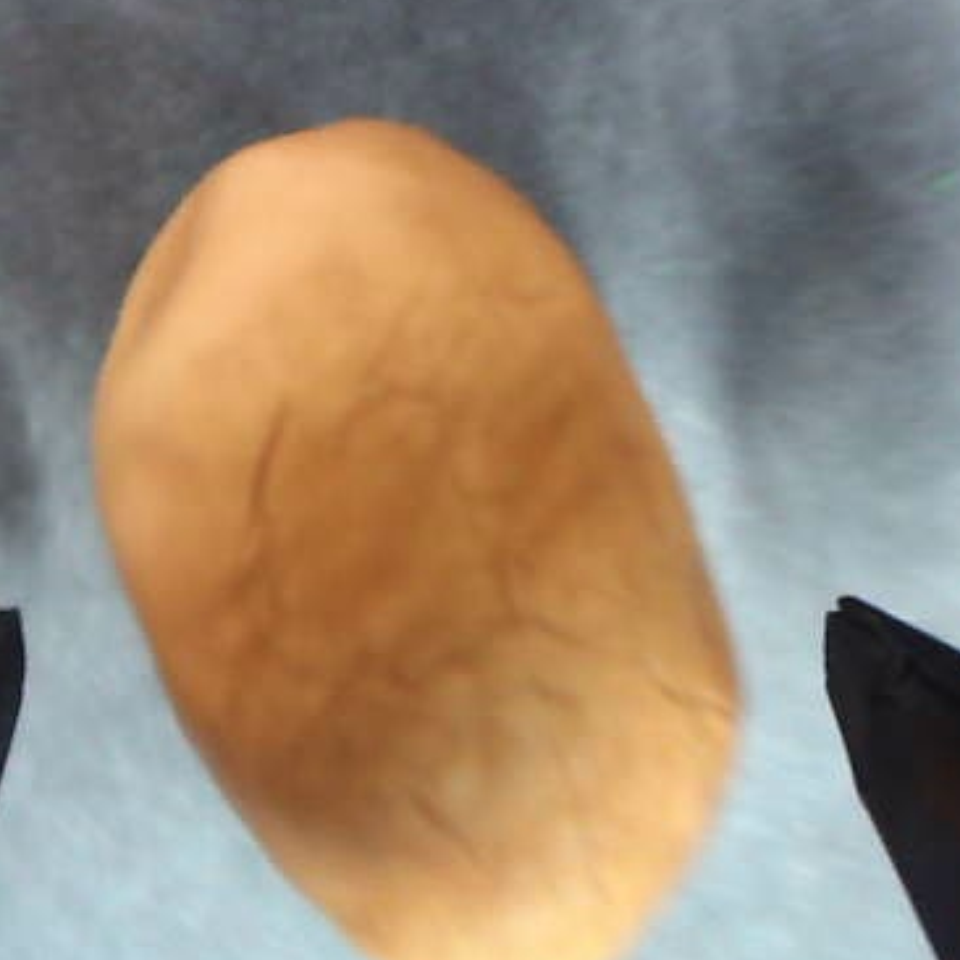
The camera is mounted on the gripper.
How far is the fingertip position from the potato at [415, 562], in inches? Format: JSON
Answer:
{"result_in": 1.0}
